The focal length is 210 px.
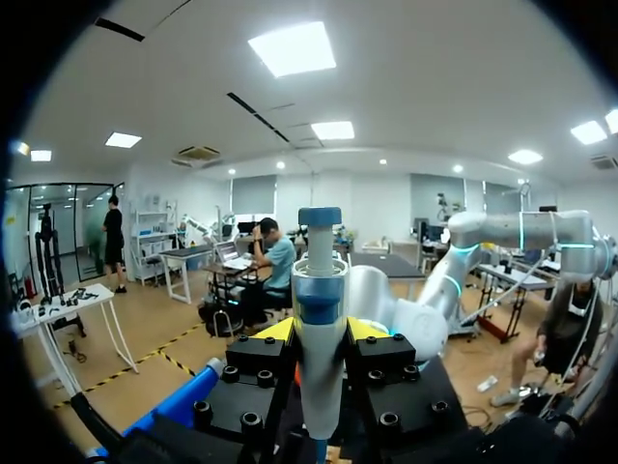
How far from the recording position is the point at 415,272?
1.85 meters

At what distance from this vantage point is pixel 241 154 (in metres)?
3.82

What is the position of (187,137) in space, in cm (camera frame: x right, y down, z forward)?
(-213.7, -169.9, 253.2)

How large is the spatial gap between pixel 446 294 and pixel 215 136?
3.58m

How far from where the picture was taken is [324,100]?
1.98m

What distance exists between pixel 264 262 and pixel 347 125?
7.110ft

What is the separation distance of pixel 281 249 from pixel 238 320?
732mm

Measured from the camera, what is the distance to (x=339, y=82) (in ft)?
5.28

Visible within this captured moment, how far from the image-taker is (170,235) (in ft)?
12.84

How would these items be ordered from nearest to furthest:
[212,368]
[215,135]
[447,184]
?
1. [212,368]
2. [215,135]
3. [447,184]

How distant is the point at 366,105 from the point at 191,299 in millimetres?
3717

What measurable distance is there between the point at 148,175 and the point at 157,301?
284.0 centimetres

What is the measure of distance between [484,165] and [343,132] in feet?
10.58

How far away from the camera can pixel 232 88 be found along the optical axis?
5.105ft

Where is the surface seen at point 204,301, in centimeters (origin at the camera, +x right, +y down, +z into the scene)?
(-165.9, 85.9, 256.0)

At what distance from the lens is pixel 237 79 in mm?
1420

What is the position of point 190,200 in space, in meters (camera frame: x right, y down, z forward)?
(-3.365, -1.084, 4.572)

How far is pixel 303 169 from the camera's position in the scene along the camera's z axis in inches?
197.68

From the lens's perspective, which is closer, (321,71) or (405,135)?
(321,71)

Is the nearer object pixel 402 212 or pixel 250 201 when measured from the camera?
pixel 402 212

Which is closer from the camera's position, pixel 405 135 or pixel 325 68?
pixel 325 68

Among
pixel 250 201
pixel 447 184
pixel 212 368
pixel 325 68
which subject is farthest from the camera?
pixel 250 201

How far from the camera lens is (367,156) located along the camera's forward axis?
12.632ft
